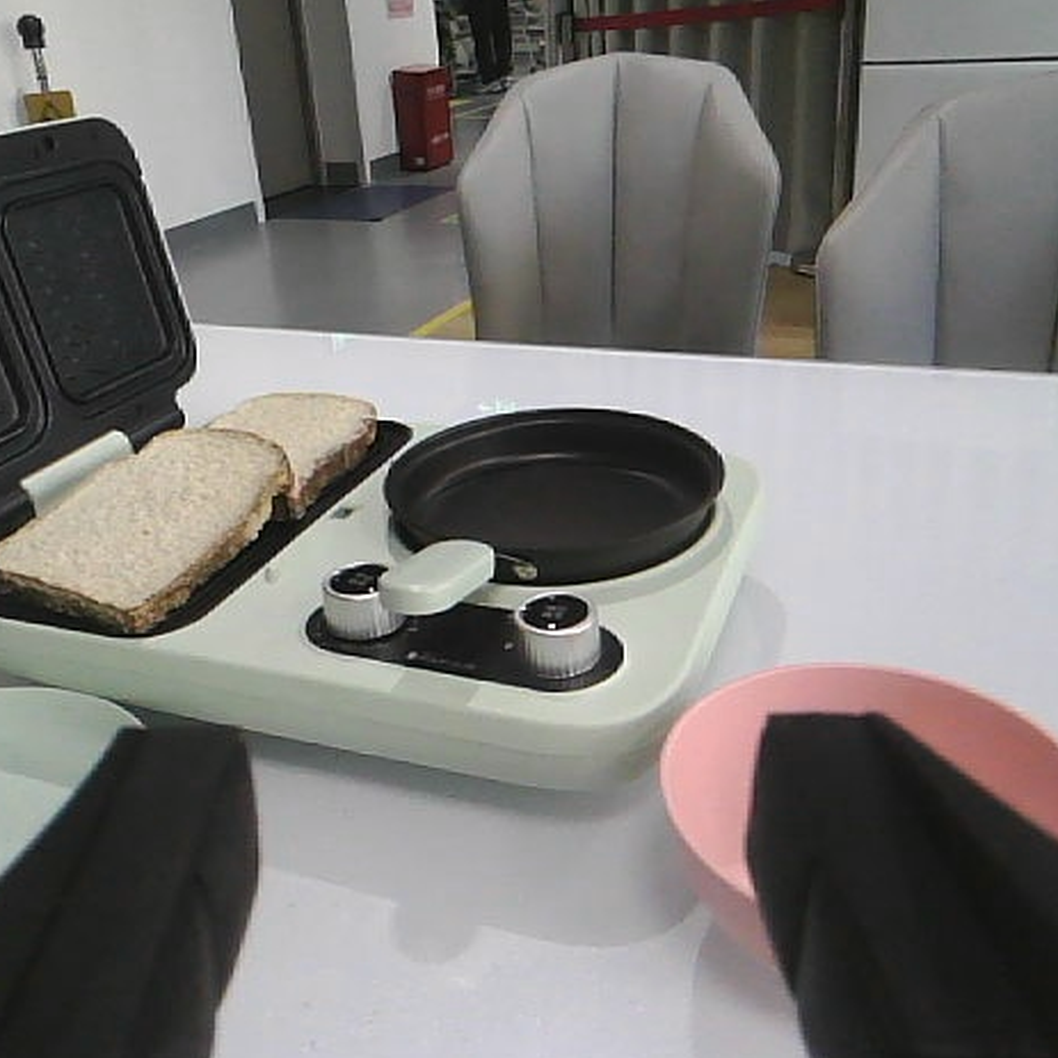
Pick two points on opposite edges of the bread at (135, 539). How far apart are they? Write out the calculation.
True size ~ 13.3 cm
Edges: (45, 604), (270, 444)
Size in the image = sqrt((270 - 45)**2 + (604 - 444)**2) = 276 px
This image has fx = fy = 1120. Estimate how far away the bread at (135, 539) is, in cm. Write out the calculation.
Distance from the camera = focal length * true size / size in the image = 1120 * 13.3 / 276 = 54.0 cm
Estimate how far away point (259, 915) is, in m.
0.405
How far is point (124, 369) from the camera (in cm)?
66.5
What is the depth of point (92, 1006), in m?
0.070
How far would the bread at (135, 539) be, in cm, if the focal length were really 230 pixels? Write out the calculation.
Distance from the camera = focal length * true size / size in the image = 230 * 13.3 / 276 = 11.1 cm
